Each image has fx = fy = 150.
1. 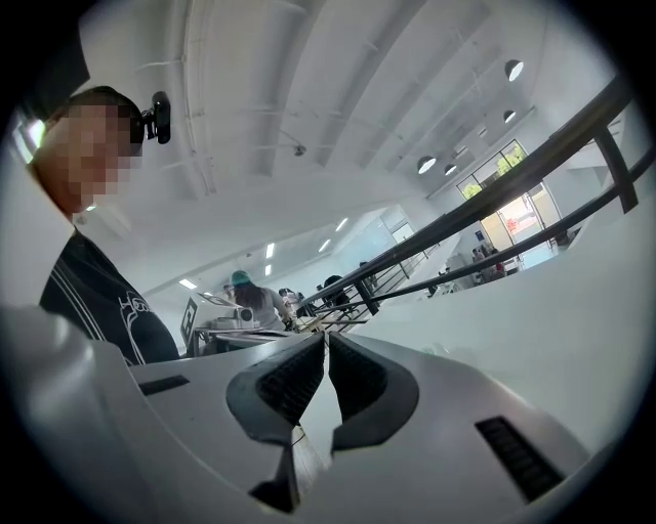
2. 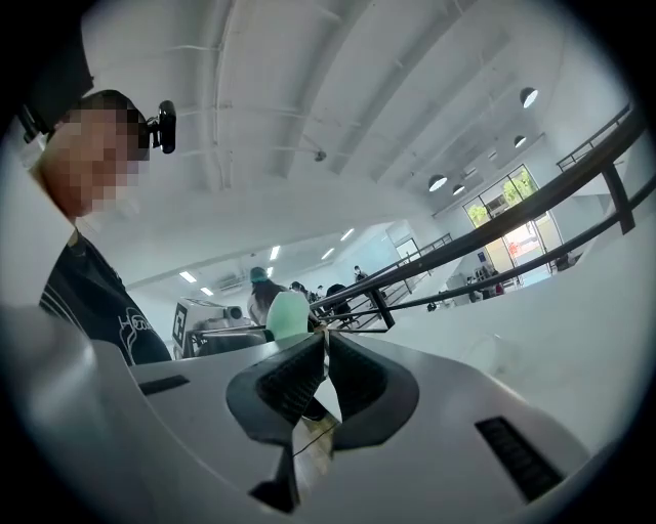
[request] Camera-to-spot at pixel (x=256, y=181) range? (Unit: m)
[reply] Its depth is about 3.25 meters.
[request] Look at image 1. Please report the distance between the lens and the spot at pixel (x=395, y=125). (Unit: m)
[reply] Estimated at 3.60 meters.
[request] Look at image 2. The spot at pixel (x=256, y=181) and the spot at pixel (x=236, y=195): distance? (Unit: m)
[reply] 0.62 meters
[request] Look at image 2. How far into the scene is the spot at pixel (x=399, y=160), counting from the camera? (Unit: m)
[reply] Approximately 4.57 meters.
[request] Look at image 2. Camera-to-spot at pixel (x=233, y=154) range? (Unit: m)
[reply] It's 2.19 meters away.
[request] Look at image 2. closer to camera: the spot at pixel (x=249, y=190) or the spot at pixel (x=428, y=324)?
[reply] It's the spot at pixel (x=428, y=324).
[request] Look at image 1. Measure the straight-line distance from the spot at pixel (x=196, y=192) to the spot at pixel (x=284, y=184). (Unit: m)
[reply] The distance is about 2.09 meters.
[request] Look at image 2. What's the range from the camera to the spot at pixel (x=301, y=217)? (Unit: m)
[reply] Its depth is about 3.79 meters.
